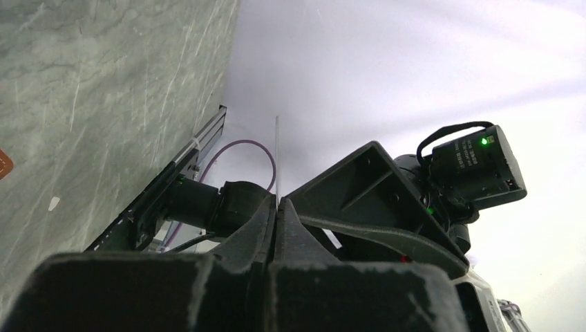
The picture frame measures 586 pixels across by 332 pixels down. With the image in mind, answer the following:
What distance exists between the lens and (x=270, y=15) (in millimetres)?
569

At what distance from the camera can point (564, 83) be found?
1.921 feet

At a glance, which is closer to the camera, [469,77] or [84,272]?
[84,272]

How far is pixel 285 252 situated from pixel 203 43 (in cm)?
37.6

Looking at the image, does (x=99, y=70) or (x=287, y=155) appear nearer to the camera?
(x=99, y=70)

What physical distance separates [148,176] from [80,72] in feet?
0.59

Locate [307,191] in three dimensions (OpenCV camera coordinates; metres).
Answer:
(0.009, 0.013, 0.163)

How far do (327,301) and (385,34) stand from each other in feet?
2.05

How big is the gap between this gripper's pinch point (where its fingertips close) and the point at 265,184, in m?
0.60

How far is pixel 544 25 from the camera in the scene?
54.3 centimetres

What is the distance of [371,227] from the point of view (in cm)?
17.2

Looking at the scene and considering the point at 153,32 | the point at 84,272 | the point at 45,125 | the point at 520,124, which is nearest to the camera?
the point at 84,272

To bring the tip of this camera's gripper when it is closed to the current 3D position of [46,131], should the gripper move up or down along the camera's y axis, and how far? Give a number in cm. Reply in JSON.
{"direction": "up", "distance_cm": 3.9}

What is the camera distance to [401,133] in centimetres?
65.7

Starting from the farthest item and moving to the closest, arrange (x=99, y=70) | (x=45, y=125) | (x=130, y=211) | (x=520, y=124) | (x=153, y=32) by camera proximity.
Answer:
1. (x=520, y=124)
2. (x=130, y=211)
3. (x=153, y=32)
4. (x=99, y=70)
5. (x=45, y=125)

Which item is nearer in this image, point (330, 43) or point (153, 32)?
point (153, 32)

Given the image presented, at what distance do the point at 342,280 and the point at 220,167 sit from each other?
2.387 feet

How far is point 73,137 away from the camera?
19.6 cm

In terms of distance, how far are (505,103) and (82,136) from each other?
2.368 ft

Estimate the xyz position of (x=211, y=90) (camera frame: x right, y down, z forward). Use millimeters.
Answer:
(-136, -130, 499)

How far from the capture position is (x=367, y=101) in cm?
63.0

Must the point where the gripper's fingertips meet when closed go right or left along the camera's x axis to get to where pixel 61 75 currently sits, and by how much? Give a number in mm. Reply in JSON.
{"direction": "left", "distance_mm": 126}

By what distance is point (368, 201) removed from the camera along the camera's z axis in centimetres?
18.6

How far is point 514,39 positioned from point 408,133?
0.25m

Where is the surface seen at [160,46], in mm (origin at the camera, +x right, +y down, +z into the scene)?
(-122, -113, 276)

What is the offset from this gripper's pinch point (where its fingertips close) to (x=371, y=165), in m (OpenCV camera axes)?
(0.059, -0.019, 0.049)

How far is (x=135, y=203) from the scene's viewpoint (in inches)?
13.08
